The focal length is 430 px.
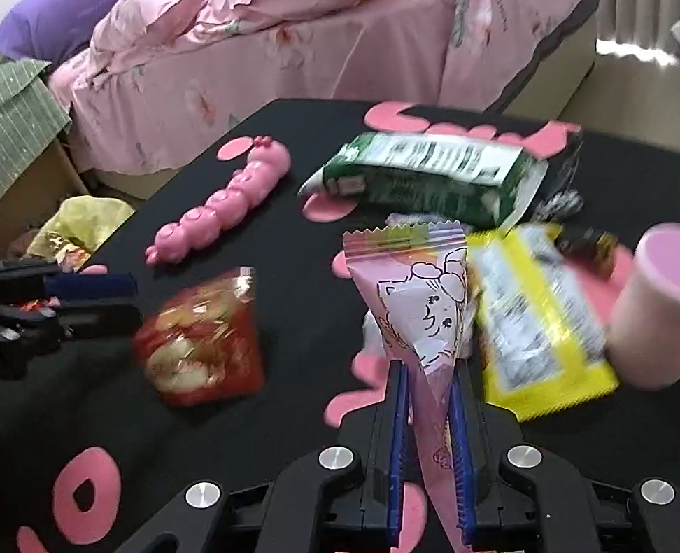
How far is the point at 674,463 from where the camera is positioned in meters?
0.139

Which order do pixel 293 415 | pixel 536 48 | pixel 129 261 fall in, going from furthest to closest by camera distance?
pixel 536 48 → pixel 129 261 → pixel 293 415

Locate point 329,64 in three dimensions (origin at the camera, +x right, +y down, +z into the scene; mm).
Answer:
(-25, -289, 546)

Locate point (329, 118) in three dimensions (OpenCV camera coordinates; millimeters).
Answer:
(-16, -165, 436)

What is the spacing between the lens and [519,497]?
6.9cm

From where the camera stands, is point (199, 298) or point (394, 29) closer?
point (199, 298)

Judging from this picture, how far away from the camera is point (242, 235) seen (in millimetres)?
321

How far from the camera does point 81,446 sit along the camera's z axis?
0.217 meters

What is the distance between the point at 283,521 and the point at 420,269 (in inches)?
3.26

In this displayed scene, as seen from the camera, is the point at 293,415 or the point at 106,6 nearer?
the point at 293,415

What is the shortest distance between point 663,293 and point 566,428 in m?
0.076

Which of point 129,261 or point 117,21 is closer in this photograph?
point 129,261

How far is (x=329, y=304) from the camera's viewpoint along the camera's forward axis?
0.839 ft

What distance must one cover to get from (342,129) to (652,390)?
35.2cm

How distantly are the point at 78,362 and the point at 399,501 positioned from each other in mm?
278

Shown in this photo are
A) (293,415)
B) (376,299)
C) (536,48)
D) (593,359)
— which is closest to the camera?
(376,299)

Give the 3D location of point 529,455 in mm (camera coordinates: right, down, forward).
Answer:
(36, 36, 75)

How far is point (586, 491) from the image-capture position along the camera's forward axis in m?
0.063

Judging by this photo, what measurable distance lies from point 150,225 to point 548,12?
37.61 inches

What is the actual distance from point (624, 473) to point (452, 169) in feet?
0.679

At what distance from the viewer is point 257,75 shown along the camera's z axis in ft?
2.130

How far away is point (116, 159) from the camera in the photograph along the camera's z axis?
4.633 ft

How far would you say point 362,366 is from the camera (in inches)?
8.72
